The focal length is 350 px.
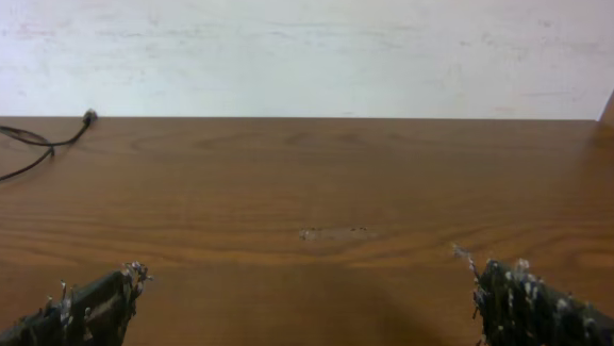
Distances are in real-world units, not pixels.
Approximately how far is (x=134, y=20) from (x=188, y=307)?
17.97 inches

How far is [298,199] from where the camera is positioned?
1.345ft

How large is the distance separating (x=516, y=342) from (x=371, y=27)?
1.744ft

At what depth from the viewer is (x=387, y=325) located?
272mm

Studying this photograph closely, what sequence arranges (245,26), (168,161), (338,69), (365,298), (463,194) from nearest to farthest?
(365,298), (463,194), (168,161), (245,26), (338,69)

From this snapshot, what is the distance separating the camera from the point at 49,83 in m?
0.569

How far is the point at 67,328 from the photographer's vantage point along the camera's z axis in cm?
6.6

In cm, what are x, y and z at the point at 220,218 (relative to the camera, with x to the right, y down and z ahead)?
(-9.5, 5.0, 37.5)

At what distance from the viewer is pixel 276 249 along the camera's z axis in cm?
33.8

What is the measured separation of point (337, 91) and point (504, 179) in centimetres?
28.7

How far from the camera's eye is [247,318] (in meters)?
0.273

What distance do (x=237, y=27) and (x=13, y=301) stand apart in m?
0.444

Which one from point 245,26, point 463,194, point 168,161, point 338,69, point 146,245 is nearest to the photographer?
point 146,245

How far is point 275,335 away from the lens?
26.1 centimetres

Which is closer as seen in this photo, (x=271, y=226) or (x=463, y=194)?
(x=271, y=226)

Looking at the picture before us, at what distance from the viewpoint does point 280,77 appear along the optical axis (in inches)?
22.66

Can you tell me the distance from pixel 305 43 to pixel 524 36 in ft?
1.141

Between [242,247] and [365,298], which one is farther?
[242,247]

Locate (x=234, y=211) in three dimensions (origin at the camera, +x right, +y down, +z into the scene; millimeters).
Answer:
(-82, 43, 387)

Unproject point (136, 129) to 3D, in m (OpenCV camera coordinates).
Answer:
(-0.281, -0.072, 0.558)

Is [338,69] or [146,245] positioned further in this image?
[338,69]

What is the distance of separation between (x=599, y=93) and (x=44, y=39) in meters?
0.933

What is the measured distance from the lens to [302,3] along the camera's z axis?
0.520 metres
